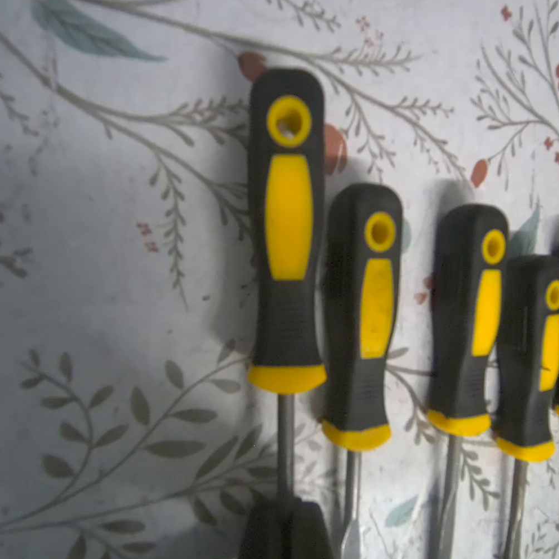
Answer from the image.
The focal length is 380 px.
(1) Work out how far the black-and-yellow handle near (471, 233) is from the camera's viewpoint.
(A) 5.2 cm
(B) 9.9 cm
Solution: B
